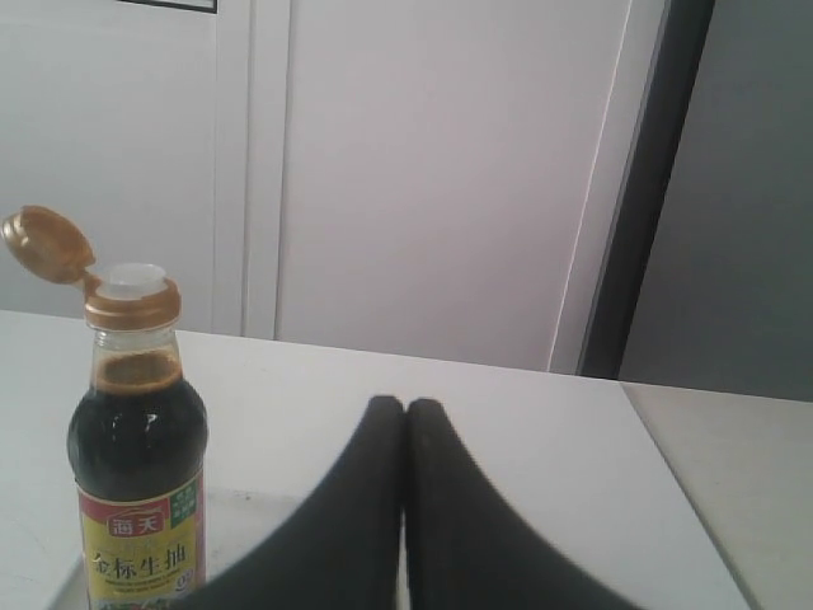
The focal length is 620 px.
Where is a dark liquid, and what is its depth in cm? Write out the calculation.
Position in the image: (136, 432)
Endpoints: (124, 358), (147, 498)
Size in pixels = √((147 - 124)² + (498 - 358)²) = 142 px
Physical size ≈ 7.2 cm
Depth = focal length × physical size / size in pixels = 620 × 7.2 / 142 = 31.4 cm
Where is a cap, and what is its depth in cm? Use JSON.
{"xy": [134, 298], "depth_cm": 28.7}
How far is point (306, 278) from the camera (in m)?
1.19
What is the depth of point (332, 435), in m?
0.59
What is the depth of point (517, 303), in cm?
115.7
